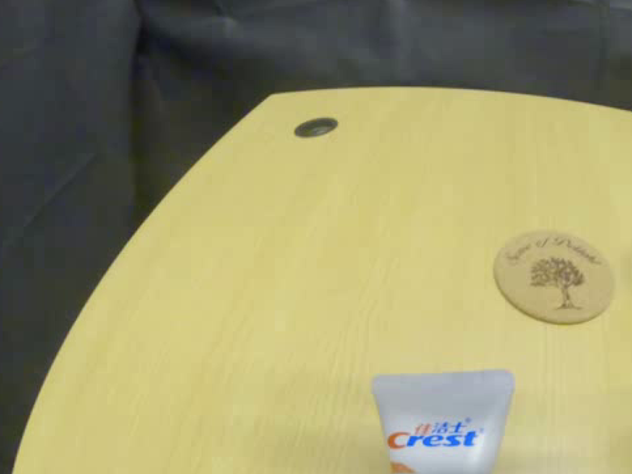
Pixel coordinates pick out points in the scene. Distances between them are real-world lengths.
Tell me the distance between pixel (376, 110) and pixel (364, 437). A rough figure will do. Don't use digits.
Nineteen inches.
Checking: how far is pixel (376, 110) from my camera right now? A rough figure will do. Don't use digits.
Twenty-three inches.
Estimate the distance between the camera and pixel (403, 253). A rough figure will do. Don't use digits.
Fourteen inches.
